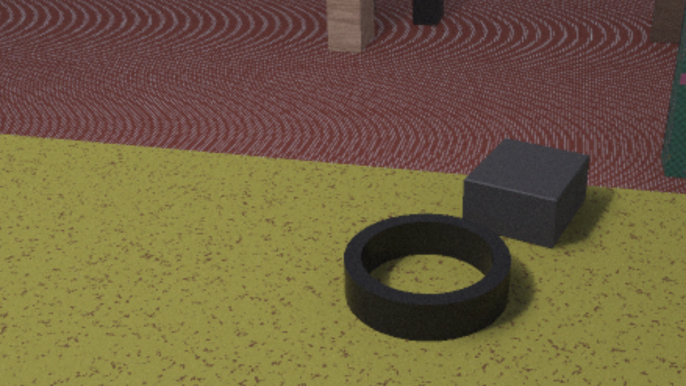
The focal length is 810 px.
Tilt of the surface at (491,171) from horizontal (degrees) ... 0
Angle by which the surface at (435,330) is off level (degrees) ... 90
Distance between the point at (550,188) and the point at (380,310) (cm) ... 14.6
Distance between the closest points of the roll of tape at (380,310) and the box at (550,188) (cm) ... 2.8
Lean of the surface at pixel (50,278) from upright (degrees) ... 90
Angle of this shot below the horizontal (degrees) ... 28
